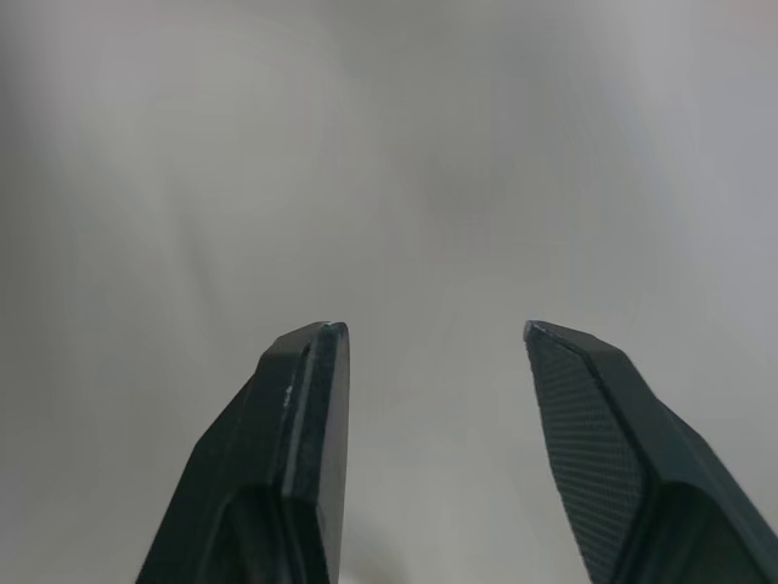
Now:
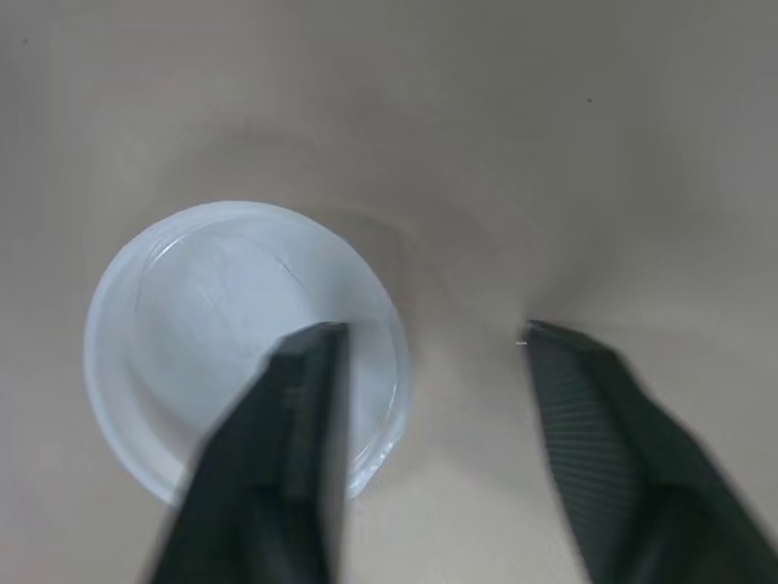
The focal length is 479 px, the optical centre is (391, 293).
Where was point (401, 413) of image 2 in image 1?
out of view
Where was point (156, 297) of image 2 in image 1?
out of view
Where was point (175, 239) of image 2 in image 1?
out of view
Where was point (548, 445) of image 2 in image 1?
on the gripper
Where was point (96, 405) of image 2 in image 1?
out of view
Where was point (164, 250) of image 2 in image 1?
out of view
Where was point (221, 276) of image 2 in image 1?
out of view
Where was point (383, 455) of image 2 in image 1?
out of view
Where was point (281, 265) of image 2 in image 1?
out of view
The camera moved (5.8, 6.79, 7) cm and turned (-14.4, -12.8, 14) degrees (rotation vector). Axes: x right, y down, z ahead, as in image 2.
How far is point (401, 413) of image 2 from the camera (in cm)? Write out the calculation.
Same point in image 1: out of view, so can't triangulate
Depth by eye ≈ 9.7 cm
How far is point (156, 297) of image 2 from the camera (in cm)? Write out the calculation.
Same point in image 1: out of view, so can't triangulate
Depth by eye ≈ 10.4 cm
